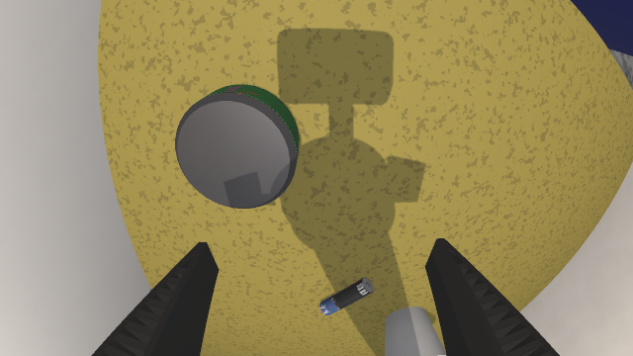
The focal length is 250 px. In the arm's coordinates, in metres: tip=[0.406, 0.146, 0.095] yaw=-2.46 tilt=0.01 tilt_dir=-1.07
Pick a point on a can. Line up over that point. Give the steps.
Can: pixel (238, 146)
Spot straight below the gripper: (319, 137)
Offset right in the image: about -0.049 m
Offset up in the image: about 0.010 m, after correcting for the viewing angle (in raw pixels, the point is below the landing spot)
Image right, in the arm's axes = (cos(yaw), sin(yaw)) = (cos(-2.46), sin(-2.46)) = (-0.777, -0.630)
Image up, in the arm's axes = (-sin(yaw), cos(yaw)) = (0.630, -0.777)
Move = offset right * image right + offset up * image up = -0.049 * (-0.777, -0.630) + 0.010 * (0.630, -0.777) = (0.044, 0.023) m
Goal = tip + move = (0.406, 0.146) + (0.044, 0.023) = (0.450, 0.169) m
Distance to move = sqrt(0.044^2 + 0.023^2) = 0.050 m
Lined up to begin with (within 0.02 m)? 0.050 >= 0.02, so no
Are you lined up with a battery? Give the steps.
Battery: pixel (346, 297)
Spot straight below the gripper: (319, 137)
Offset right in the image: about 0.028 m
Offset up in the image: about -0.184 m
Image right, in the arm's axes = (cos(yaw), sin(yaw)) = (cos(-2.46), sin(-2.46)) = (-0.777, -0.630)
Image up, in the arm's axes = (-sin(yaw), cos(yaw)) = (0.630, -0.777)
Move = offset right * image right + offset up * image up = 0.028 * (-0.777, -0.630) + (-0.184) * (0.630, -0.777) = (-0.138, 0.125) m
Goal = tip + move = (0.406, 0.146) + (-0.138, 0.125) = (0.268, 0.271) m
Distance to move = sqrt((-0.138)^2 + 0.125^2) = 0.186 m
Lined up (within 0.02 m)? 0.186 >= 0.02, so no
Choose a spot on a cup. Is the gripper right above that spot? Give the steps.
Cup: pixel (411, 334)
Spot straight below the gripper: (319, 137)
Offset right in the image: about 0.119 m
Offset up in the image: about -0.251 m
Image right, in the arm's axes = (cos(yaw), sin(yaw)) = (cos(-2.46), sin(-2.46)) = (-0.777, -0.630)
Image up, in the arm's axes = (-sin(yaw), cos(yaw)) = (0.630, -0.777)
Move = offset right * image right + offset up * image up = 0.119 * (-0.777, -0.630) + (-0.251) * (0.630, -0.777) = (-0.251, 0.120) m
Goal = tip + move = (0.406, 0.146) + (-0.251, 0.120) = (0.155, 0.266) m
Distance to move = sqrt((-0.251)^2 + 0.120^2) = 0.278 m
Lined up (within 0.02 m)? 0.278 >= 0.02, so no
